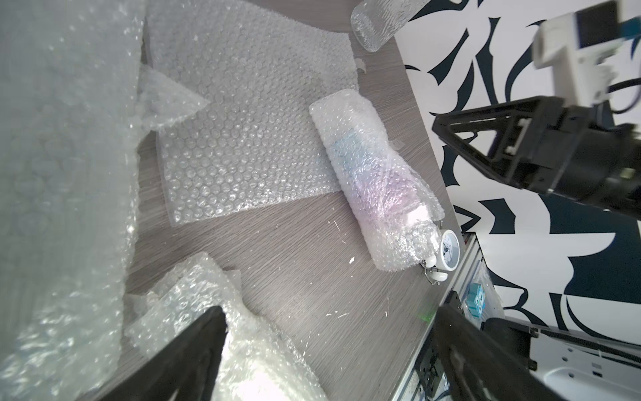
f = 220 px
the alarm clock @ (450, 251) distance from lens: 455 millimeters.
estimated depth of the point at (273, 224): 274 millimeters.
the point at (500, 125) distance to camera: 197 millimeters.
